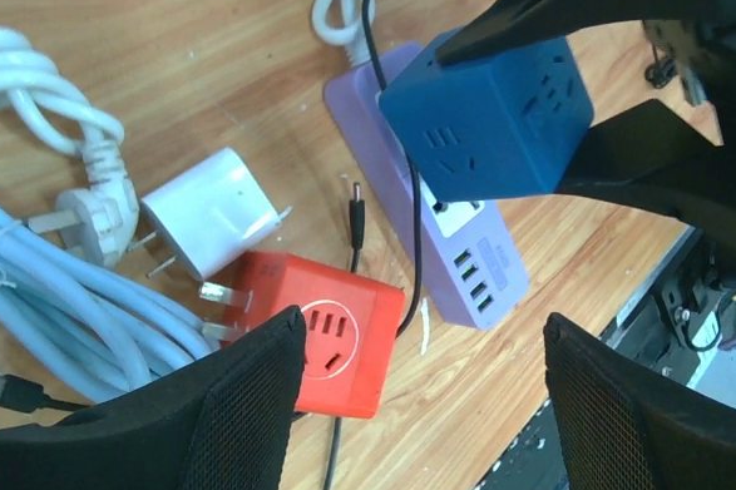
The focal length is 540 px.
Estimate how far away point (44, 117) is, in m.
0.210
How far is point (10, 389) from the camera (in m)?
0.188
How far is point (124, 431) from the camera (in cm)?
6.4
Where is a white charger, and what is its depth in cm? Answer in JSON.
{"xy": [213, 216], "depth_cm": 22.4}
